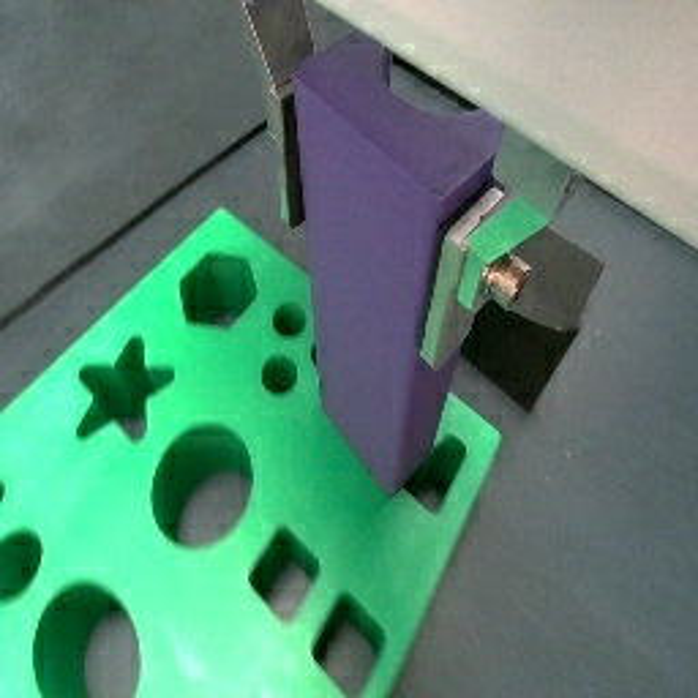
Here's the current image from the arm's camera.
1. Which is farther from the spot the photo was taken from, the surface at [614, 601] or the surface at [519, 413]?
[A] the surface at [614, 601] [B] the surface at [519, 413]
B
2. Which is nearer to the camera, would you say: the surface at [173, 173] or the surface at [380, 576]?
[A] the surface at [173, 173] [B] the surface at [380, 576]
B
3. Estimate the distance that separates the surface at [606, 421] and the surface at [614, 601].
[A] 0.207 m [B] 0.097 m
B
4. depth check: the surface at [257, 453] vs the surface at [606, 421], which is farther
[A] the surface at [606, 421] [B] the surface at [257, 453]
A
